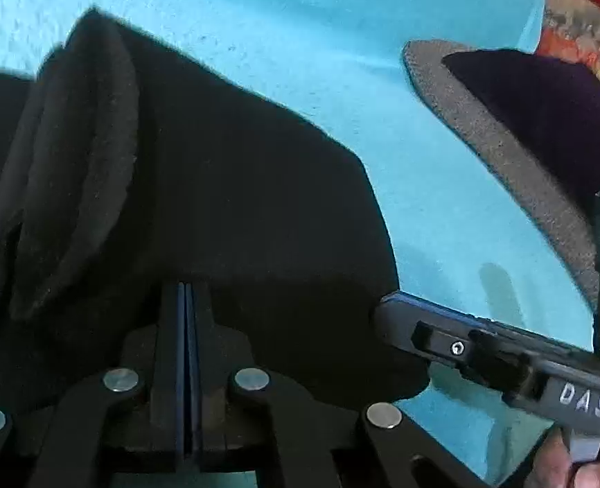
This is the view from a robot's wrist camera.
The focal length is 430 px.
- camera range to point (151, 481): 0.103 m
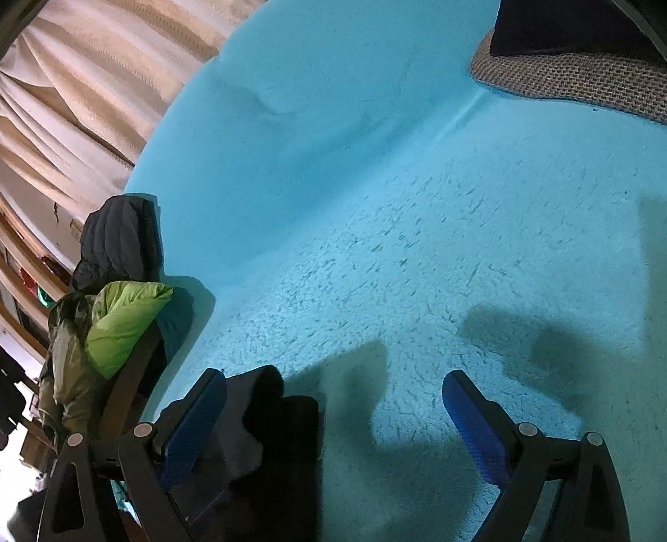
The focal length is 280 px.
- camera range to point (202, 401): 0.085 m
